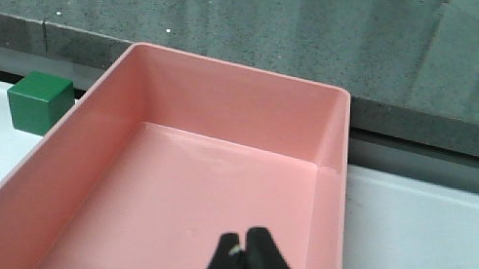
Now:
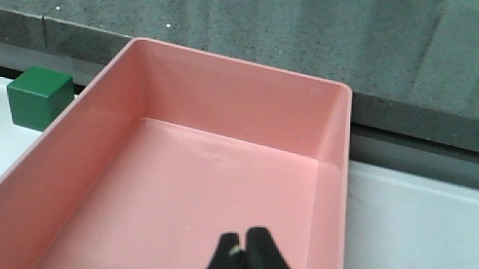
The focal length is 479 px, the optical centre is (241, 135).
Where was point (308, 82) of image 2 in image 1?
[307, 87]
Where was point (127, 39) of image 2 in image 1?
[127, 44]
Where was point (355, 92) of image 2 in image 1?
[354, 96]
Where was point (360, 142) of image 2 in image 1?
[359, 147]
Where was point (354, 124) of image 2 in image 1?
[353, 128]
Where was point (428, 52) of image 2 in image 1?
[426, 57]
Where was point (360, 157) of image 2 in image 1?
[359, 161]
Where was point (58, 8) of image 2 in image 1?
[58, 13]
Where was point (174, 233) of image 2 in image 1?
[173, 237]
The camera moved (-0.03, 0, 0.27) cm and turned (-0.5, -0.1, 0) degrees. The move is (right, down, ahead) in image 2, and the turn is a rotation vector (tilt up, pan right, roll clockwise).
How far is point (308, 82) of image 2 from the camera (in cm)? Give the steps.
Match in image 1: (307, 87)
Lens distortion: small
With the camera's turn undone = (307, 87) rotated by (0.5, 0.1, 0) degrees = (308, 83)
Disparity in y = 83 - 82 = 1 px, too small to triangulate
Depth: about 49.6 cm
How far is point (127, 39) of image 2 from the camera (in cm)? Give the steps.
Match in image 1: (127, 44)
Lens distortion: small
With the camera's turn undone = (127, 44) rotated by (0.5, 0.1, 0) degrees = (128, 40)
Disparity in x = 128 - 127 = 1 px, too small to triangulate
Depth: about 52.8 cm
